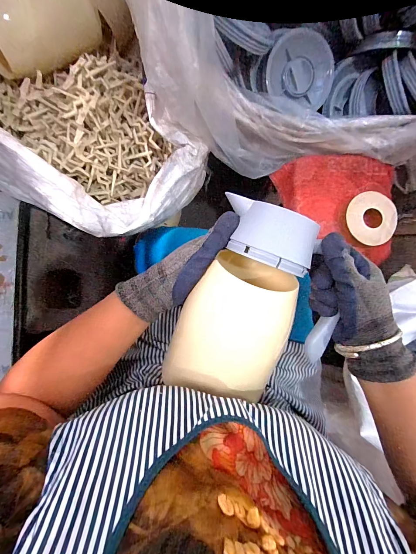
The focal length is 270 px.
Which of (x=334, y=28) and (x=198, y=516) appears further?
(x=334, y=28)

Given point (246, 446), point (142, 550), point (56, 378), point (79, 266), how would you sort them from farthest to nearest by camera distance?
point (79, 266) → point (56, 378) → point (246, 446) → point (142, 550)

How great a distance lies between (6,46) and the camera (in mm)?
431

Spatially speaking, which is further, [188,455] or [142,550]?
[188,455]

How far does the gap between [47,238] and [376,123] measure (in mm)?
774

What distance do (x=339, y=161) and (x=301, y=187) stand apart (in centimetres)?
9.4

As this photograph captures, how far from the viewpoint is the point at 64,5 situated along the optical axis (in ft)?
1.469

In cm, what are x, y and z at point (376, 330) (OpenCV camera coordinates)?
(16.9, 5.4, 26.7)

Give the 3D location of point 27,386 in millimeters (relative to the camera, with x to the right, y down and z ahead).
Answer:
(-194, 117, 286)

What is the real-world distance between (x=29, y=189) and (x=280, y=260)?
438 mm

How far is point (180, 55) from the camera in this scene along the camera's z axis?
394mm

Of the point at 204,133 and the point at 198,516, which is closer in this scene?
the point at 198,516

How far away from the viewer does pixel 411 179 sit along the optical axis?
939mm

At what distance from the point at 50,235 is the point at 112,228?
34.2 cm

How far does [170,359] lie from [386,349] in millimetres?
245

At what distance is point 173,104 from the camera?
434 mm

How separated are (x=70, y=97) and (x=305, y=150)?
17.87 inches

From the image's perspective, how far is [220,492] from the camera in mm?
181

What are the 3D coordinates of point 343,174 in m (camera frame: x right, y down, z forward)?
(0.267, -0.202, 0.524)

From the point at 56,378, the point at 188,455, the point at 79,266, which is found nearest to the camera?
the point at 188,455

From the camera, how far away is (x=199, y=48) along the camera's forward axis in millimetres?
398

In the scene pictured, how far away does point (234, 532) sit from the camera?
0.159 m

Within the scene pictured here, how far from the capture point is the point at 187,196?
56.9 centimetres
